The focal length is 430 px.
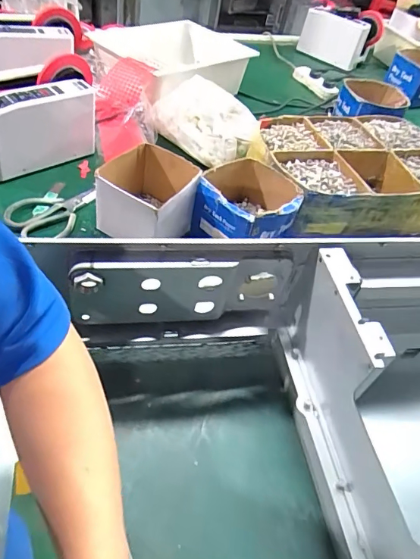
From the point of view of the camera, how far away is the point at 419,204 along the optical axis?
797 mm

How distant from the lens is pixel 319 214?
0.740 meters

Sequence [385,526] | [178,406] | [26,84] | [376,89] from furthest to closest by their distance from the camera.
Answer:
[376,89] → [26,84] → [178,406] → [385,526]

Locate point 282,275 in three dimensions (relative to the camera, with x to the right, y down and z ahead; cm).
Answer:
(8.8, -0.6, 53.5)

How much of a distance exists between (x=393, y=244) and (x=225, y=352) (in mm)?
274

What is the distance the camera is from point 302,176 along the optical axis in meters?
0.788

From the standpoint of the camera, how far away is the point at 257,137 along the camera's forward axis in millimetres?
873

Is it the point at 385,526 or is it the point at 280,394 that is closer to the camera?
the point at 385,526

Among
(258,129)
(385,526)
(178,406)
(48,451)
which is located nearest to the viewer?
(48,451)

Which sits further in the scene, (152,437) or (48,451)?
(152,437)

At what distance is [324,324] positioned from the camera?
1.767 feet

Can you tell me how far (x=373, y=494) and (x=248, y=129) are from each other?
2.230 feet

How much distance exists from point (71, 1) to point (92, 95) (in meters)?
0.566

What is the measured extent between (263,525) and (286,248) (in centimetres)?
31.6

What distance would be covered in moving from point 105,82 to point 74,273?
688 millimetres

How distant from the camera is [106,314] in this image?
0.511 meters

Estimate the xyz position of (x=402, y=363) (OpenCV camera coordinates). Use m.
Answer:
(0.304, 0.131, 0.709)

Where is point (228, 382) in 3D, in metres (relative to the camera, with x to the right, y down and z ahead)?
(0.025, 0.142, 0.619)

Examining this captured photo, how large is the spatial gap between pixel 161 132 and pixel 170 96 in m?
0.078

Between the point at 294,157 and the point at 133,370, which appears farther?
the point at 294,157

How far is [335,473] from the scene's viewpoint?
48.3 centimetres

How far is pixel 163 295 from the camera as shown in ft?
1.667

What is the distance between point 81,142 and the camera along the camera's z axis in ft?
2.864
